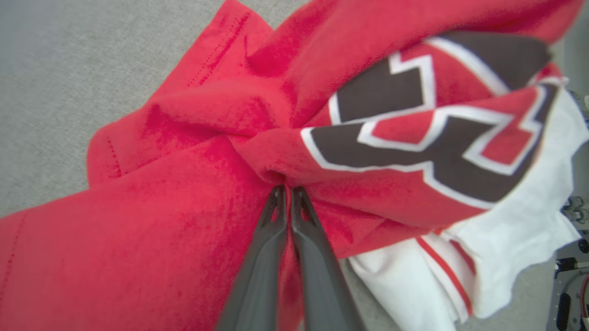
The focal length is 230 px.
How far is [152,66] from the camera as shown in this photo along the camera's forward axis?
0.14 m

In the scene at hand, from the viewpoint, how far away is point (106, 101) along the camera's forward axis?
130 millimetres

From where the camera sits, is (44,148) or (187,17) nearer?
(44,148)

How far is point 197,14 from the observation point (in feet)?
0.52

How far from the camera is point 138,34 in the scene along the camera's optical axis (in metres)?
0.15

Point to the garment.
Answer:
(184, 193)

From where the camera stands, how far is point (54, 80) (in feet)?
0.44

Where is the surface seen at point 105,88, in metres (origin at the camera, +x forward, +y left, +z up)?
(0.134, 0.115, 0.045)

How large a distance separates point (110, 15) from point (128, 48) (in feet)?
0.13

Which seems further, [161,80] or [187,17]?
[187,17]

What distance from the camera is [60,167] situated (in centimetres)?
11.3

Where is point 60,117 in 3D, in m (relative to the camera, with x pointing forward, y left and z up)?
(0.125, 0.136, 0.026)

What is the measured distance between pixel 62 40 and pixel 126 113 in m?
0.09

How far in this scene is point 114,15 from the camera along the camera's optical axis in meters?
0.16

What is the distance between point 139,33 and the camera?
0.496 feet

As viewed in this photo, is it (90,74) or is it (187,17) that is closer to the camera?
(90,74)

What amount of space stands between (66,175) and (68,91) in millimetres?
59

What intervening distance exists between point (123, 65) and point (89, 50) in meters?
0.03
